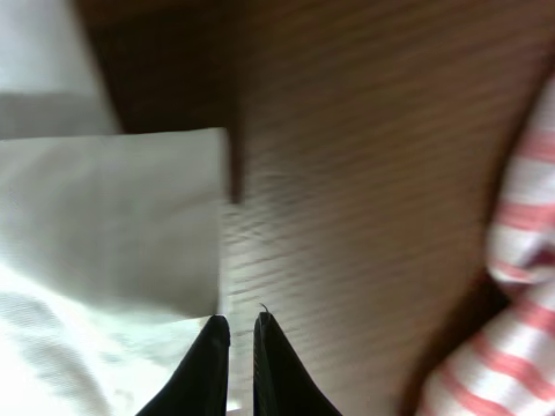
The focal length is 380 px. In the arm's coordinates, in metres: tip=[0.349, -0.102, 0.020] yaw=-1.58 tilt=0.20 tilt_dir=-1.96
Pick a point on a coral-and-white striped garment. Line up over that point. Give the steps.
Coral-and-white striped garment: at (531, 369)
Spot straight below the gripper: (224, 268)
Offset right in the picture ≈ 0.105 m
Offset up in the picture ≈ -0.037 m
Picture right, in the arm's axes = (cos(yaw), sin(yaw)) = (cos(-1.58), sin(-1.58)) = (-0.009, -1.000)
Picture up, in the arm's axes = (-sin(yaw), cos(yaw)) = (1.000, -0.009)
Move = offset right · picture right + offset up · picture up = 0.105 · (-0.009, -1.000) + (-0.037) · (1.000, -0.009) = (-0.038, -0.105) m
Target = tip + move = (0.349, -0.102) + (-0.038, -0.105) = (0.311, -0.207) m
Length of the move = √((-0.038)² + (-0.105)²) = 0.112 m
Already lined up (within 0.02 m)? 0.112 ≥ 0.02, so no
